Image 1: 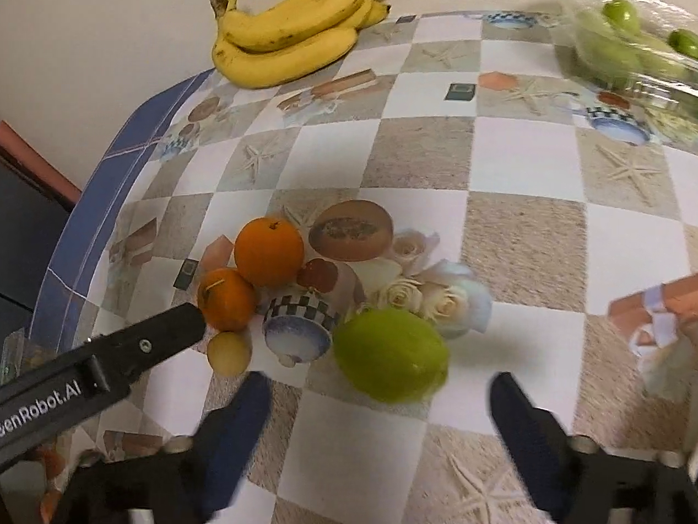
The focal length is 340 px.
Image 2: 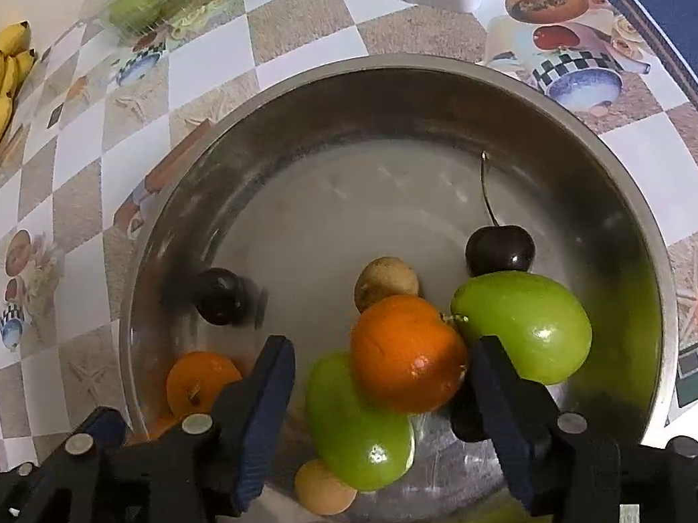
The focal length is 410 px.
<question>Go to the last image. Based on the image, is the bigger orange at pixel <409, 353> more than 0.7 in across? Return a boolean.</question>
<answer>true</answer>
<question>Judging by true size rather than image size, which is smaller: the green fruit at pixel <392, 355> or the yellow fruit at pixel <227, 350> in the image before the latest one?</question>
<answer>the yellow fruit</answer>
